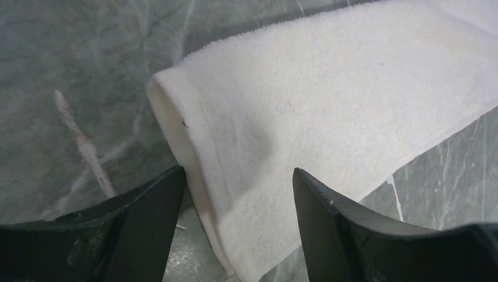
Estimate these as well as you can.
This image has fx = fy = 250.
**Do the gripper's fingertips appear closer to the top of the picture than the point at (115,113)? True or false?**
false

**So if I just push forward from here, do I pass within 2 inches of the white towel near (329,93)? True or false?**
false

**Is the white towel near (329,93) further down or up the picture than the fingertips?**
up

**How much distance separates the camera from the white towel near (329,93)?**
about 7.8 inches

